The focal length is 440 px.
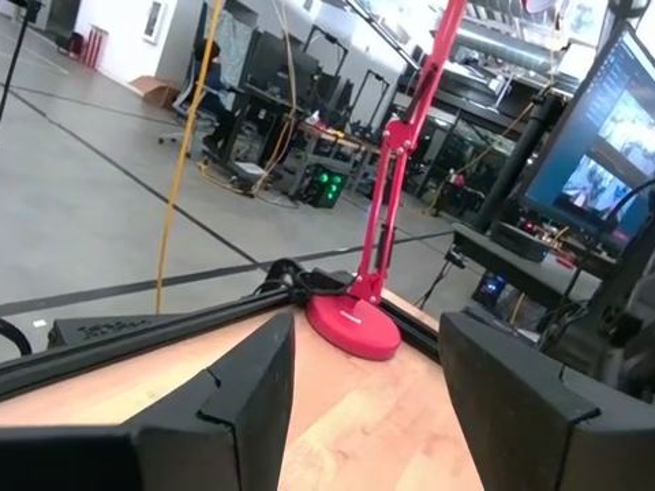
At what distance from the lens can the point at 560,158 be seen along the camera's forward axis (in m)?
1.01

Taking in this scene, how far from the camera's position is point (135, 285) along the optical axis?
6.883 feet

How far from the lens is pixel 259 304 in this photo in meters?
0.58

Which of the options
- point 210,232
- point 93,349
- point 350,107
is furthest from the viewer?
point 350,107

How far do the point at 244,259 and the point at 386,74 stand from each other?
3.65 meters

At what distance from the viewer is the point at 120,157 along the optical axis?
3723 millimetres

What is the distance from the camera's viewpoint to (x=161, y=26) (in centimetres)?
576.4

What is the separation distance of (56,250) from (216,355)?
201.7 cm

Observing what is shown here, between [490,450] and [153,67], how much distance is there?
22.222ft

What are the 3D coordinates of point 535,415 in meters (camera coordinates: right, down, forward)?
(0.031, 0.025, 0.065)

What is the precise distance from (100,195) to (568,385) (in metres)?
3.21

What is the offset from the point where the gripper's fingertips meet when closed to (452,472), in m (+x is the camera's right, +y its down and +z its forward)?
(0.121, 0.217, 0.349)

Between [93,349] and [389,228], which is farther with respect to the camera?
[389,228]

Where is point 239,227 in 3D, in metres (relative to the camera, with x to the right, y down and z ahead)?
(-0.683, -0.141, 3.428)

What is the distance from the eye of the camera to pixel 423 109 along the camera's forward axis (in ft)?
2.01

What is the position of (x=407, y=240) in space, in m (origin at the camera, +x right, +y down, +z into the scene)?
(0.892, -0.051, 4.977)

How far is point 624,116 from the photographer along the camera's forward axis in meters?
1.04

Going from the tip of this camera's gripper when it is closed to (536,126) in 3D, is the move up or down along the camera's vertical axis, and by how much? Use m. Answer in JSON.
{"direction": "up", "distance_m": 0.316}

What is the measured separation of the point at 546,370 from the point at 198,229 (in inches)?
122.48

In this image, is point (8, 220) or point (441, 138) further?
point (441, 138)

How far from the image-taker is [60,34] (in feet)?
19.21

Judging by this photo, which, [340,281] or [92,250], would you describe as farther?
[92,250]

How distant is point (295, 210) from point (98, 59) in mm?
3845

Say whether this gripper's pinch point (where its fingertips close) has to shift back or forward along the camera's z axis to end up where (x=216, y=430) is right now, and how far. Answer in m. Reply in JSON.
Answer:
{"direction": "back", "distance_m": 0.054}

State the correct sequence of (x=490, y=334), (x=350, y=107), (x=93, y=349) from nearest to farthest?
(x=490, y=334) < (x=93, y=349) < (x=350, y=107)

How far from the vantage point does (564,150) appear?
1.00 metres

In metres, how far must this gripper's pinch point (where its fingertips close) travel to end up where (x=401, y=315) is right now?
0.67
